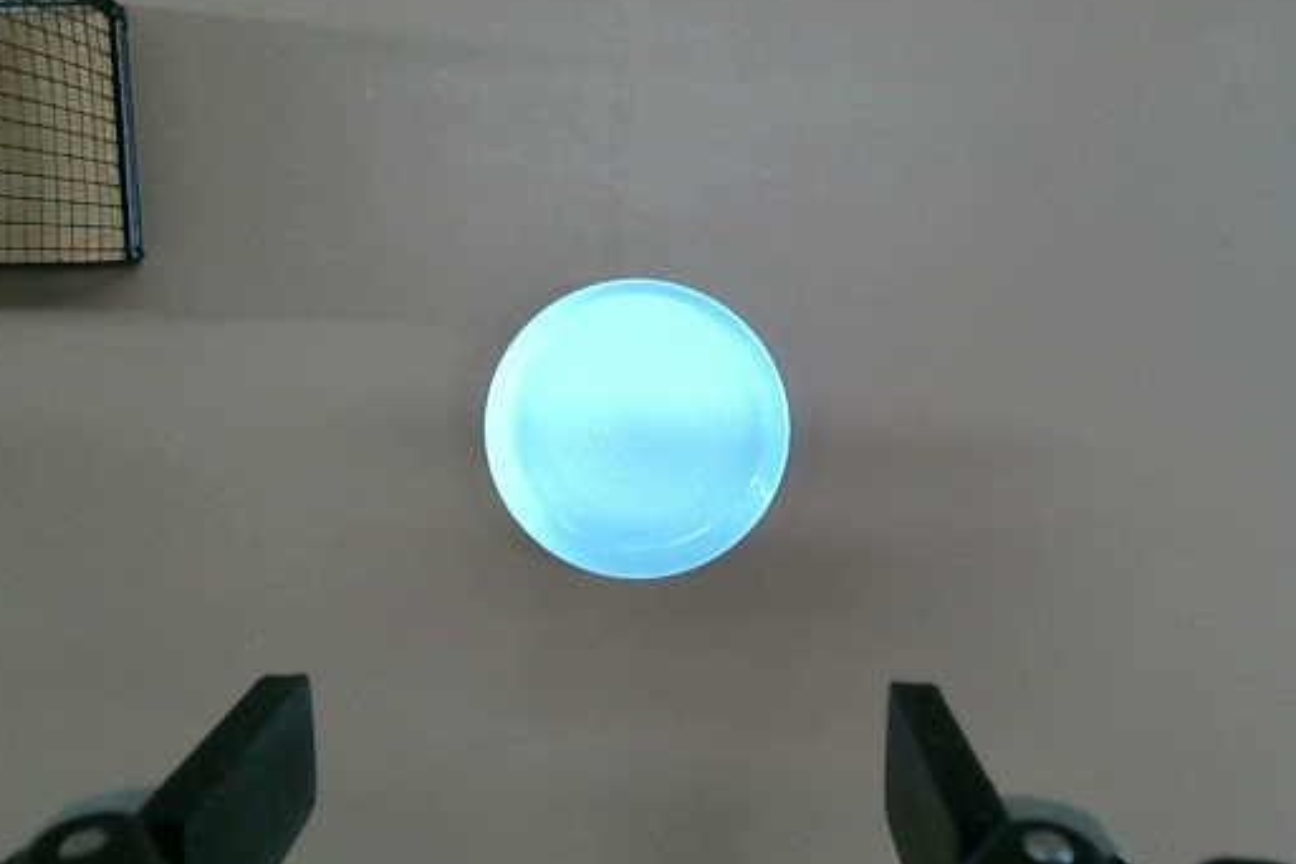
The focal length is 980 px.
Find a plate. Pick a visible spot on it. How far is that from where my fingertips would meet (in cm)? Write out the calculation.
Where the fingertips would meet: pixel (611, 706), depth ≈ 16.4 cm
Plate: pixel (637, 433), depth ≈ 61.0 cm
Ahead = object depth - fingertip depth = 61.0 - 16.4 = 44.6 cm
Right of the fingertips ≈ -1.3 cm
Down from the fingertips ≈ -0.8 cm
Straight-line distance = √(ahead² + right² + down²) = √(44.6² + (-1.3)² + (-0.8)²) = 44.6 cm
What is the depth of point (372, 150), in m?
0.593
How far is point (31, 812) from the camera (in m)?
0.641
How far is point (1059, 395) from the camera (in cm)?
60.7
